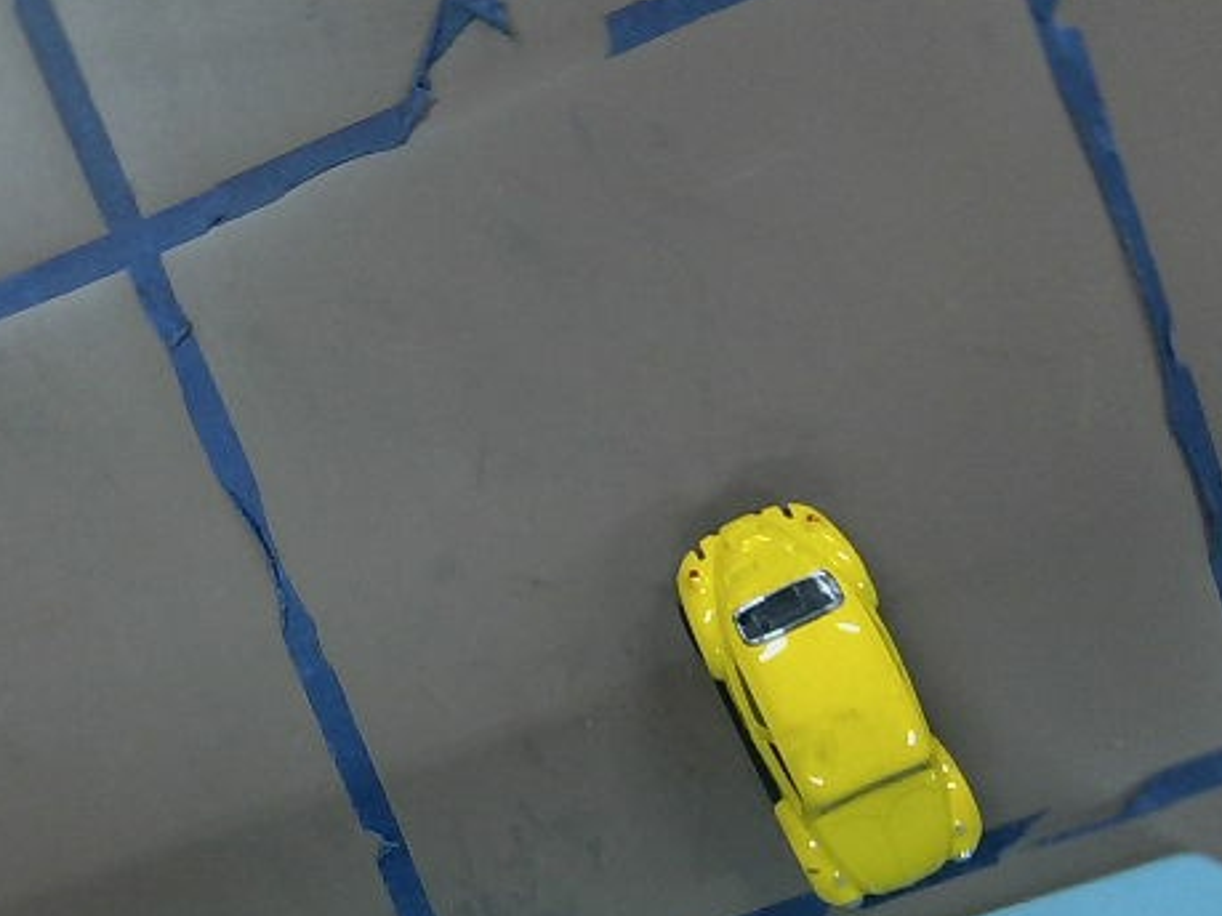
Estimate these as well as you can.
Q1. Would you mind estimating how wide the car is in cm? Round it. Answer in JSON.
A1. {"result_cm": 5}

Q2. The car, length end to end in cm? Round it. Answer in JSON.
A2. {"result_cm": 10}

